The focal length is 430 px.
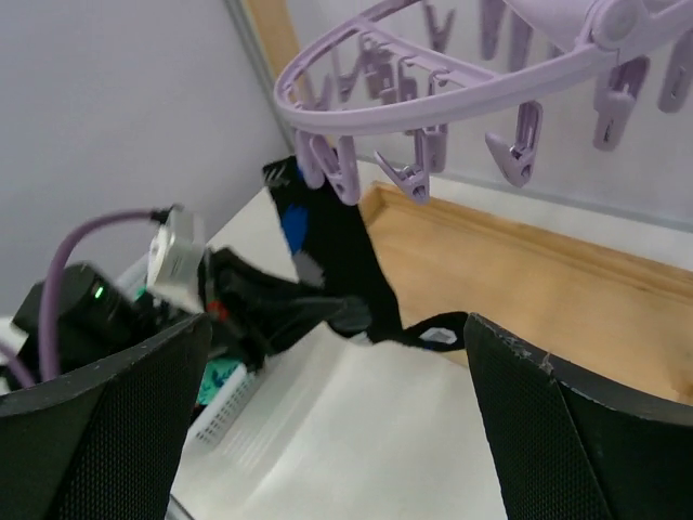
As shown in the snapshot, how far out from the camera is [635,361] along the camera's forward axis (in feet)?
1.699

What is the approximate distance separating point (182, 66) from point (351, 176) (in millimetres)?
674

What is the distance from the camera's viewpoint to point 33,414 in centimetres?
6.6

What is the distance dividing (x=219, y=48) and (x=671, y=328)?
3.028ft

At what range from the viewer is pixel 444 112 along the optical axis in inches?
9.29

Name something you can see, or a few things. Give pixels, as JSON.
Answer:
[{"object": "hanger", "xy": [433, 65]}]

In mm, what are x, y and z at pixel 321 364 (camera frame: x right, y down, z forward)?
(-38, 152, 640)

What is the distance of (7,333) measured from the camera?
0.351 metres

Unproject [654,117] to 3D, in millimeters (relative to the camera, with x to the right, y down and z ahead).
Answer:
(415, -197, 565)

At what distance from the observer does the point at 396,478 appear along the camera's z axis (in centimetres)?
50.9

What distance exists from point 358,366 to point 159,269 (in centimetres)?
39.4

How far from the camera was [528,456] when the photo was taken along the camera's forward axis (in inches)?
3.92

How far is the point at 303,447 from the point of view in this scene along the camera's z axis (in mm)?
564

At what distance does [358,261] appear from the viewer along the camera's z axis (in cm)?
38.3

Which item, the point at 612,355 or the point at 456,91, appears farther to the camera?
the point at 612,355

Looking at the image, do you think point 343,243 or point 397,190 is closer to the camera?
point 343,243

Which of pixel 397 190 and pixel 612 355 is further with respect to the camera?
pixel 397 190

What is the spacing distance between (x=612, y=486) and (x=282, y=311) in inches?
12.15
